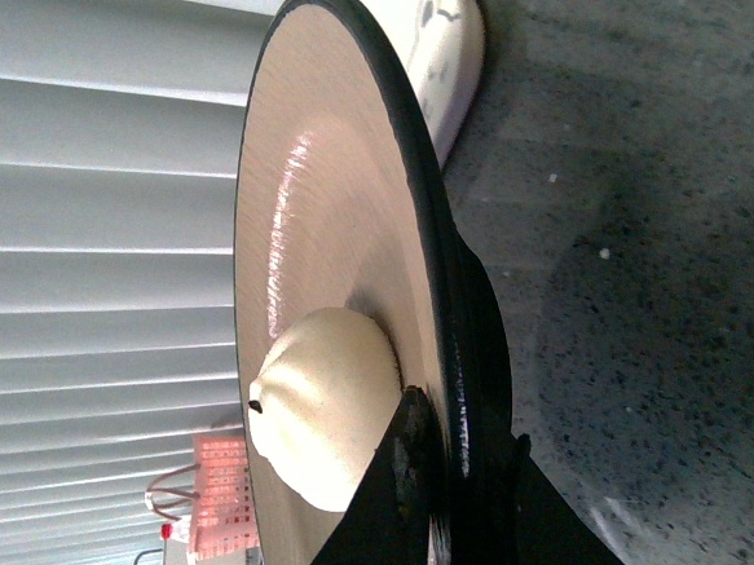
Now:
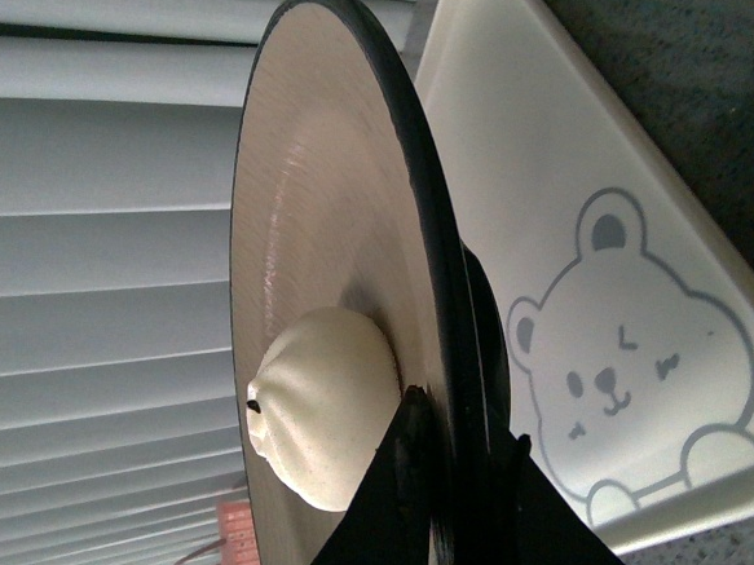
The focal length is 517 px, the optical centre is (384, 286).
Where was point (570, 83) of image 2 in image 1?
out of view
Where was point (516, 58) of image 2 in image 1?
out of view
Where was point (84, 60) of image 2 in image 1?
out of view
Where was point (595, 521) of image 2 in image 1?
hidden
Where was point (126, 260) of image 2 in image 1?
[139, 141]
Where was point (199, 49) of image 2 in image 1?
out of view
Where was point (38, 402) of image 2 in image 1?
[48, 284]
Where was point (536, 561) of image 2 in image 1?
on the gripper
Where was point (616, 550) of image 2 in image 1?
hidden
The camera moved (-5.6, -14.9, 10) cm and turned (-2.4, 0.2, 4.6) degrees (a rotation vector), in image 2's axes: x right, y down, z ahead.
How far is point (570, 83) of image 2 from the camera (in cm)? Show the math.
Match in image 1: out of view, so can't triangulate
Estimated depth ≈ 19.1 cm
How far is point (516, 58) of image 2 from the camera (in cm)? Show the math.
Match in image 1: out of view, so can't triangulate
Estimated depth ≈ 22.4 cm
